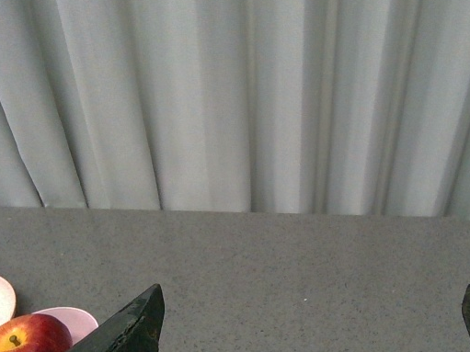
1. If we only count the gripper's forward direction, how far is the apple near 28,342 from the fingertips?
15 centimeters.
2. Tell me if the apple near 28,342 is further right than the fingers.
No.
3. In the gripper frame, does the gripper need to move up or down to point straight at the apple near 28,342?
Down.
